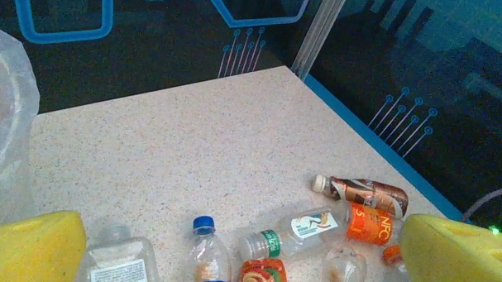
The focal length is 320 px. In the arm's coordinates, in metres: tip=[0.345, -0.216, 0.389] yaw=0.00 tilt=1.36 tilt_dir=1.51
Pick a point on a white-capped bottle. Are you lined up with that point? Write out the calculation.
White-capped bottle: at (306, 231)
Where the gripper would land if lowered vertically: below the picture
Error right in the picture ≈ 0.188 m
Error up in the picture ≈ 0.203 m
Picture right, in the arm's axes = (cos(yaw), sin(yaw)) = (cos(0.00), sin(0.00)) = (1.000, 0.000)
Picture up, in the arm's axes = (-sin(yaw), cos(yaw)) = (0.000, 1.000)
Move = error right · picture right + error up · picture up = 0.188 · (1.000, 0.000) + 0.203 · (0.000, 1.000) = (0.188, 0.203) m
New position = tip + move = (0.345, -0.216) + (0.188, 0.203) = (0.533, -0.013) m
Length of the move = √(0.188² + 0.203²) = 0.277 m
Lined up (within 0.02 m)? 0.277 ≥ 0.02, so no
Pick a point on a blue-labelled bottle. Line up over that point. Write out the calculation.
Blue-labelled bottle: at (208, 269)
Where the gripper would land if lowered vertically: below the picture
Error right in the picture ≈ 0.051 m
Error up in the picture ≈ 0.133 m
Picture right, in the arm's axes = (cos(yaw), sin(yaw)) = (cos(0.00), sin(0.00)) = (1.000, 0.000)
Picture up, in the arm's axes = (-sin(yaw), cos(yaw)) = (0.000, 1.000)
Move = error right · picture right + error up · picture up = 0.051 · (1.000, 0.000) + 0.133 · (0.000, 1.000) = (0.051, 0.133) m
New position = tip + move = (0.345, -0.216) + (0.051, 0.133) = (0.396, -0.083) m
Length of the move = √(0.051² + 0.133²) = 0.142 m
Lined up before the move (within 0.02 m)? 0.142 ≥ 0.02, so no
